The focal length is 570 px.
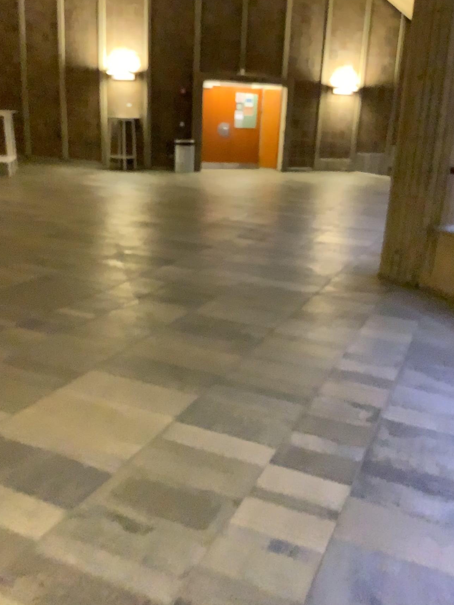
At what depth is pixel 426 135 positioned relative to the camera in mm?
4168

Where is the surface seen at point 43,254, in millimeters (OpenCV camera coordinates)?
(-1579, -416, 4867)

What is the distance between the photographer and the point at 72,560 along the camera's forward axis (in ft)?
5.18

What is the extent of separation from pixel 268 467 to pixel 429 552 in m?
0.59

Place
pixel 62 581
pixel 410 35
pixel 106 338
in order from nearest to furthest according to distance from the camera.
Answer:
pixel 62 581 → pixel 106 338 → pixel 410 35

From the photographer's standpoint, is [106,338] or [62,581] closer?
[62,581]

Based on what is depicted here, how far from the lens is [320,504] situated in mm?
1843

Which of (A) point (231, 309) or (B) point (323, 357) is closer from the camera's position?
(B) point (323, 357)

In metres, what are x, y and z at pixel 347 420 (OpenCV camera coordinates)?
(0.50, 0.49, 2.38)

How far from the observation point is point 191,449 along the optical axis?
2.13 meters

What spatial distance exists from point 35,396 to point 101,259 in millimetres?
2412

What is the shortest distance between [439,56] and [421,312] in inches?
72.0

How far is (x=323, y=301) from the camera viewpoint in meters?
3.90

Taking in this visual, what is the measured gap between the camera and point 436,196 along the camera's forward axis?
13.9ft

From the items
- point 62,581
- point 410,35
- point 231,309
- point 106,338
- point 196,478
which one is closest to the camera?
point 62,581

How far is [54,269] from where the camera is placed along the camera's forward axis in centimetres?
442

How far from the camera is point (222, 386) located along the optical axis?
2666 mm

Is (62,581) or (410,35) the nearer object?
(62,581)

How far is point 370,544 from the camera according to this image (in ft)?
5.59

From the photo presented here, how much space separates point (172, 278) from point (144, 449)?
231 centimetres

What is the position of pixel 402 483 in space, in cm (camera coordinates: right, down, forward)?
(60, 62, 197)

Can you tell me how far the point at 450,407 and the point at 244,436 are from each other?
0.97 meters

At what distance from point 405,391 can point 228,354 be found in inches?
35.6
